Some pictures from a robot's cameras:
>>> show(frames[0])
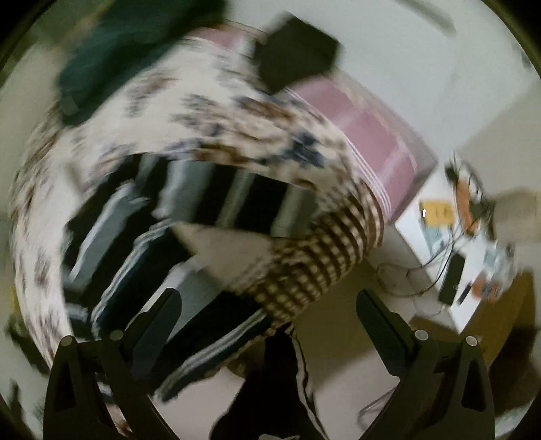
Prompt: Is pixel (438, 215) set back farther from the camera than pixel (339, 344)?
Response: No

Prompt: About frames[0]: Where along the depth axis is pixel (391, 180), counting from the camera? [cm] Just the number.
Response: 39.8

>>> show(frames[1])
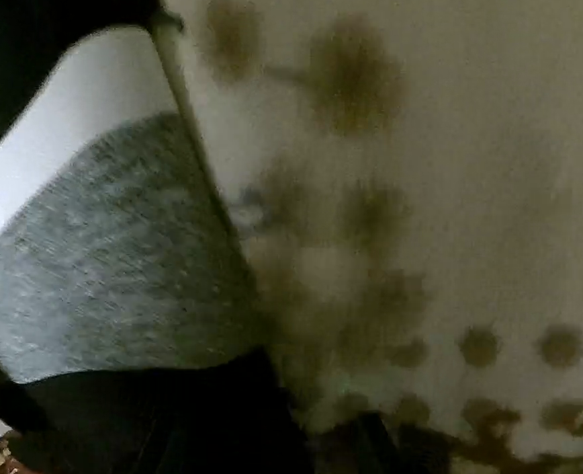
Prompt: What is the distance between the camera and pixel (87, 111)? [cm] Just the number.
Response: 8.5

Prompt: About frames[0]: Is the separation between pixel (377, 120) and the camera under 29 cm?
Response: No

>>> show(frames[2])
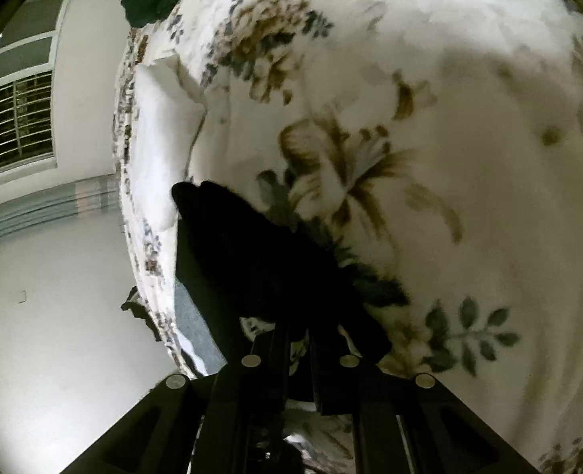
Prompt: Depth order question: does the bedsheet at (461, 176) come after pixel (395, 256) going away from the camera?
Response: No

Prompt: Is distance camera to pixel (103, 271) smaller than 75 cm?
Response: No

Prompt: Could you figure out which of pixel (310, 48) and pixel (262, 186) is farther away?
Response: pixel (262, 186)

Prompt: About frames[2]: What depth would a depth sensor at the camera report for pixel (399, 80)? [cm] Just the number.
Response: 11.0

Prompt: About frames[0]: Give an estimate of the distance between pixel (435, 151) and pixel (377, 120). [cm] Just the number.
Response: 20.3

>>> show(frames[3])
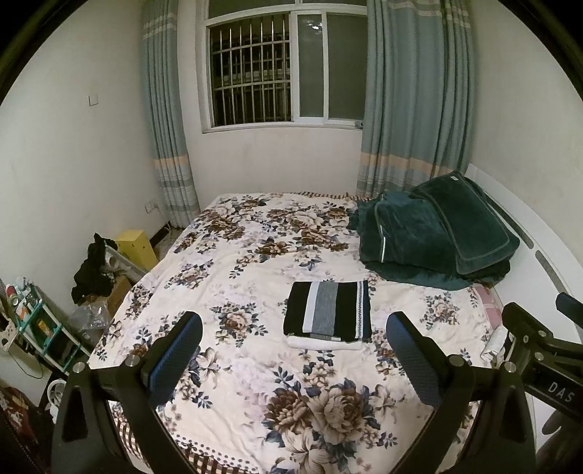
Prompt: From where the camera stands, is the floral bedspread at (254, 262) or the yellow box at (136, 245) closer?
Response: floral bedspread

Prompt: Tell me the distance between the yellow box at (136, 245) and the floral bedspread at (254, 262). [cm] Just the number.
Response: 116.4

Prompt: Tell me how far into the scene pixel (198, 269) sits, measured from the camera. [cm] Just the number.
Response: 101.4

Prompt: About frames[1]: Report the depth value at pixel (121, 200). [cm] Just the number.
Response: 9.0

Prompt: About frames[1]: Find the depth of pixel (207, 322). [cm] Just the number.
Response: 10.0

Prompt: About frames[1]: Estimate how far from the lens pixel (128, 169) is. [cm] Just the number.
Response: 8.9

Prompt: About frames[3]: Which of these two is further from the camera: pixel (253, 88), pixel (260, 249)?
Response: pixel (253, 88)

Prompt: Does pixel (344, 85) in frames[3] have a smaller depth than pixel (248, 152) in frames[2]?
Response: No

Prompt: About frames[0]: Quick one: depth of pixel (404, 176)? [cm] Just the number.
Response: 39.9

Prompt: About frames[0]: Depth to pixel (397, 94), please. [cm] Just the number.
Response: 39.5

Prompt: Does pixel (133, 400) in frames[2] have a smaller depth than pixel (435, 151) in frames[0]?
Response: No

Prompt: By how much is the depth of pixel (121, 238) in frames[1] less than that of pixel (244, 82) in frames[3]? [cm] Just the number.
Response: 147.3

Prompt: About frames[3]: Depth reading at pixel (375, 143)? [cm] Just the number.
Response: 140.5

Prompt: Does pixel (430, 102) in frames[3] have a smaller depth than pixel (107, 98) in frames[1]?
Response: No

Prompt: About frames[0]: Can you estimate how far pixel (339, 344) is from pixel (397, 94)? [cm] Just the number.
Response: 97.1

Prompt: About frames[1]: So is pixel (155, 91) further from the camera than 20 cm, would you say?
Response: No

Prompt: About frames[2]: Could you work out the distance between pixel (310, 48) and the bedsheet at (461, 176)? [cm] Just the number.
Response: 14.0

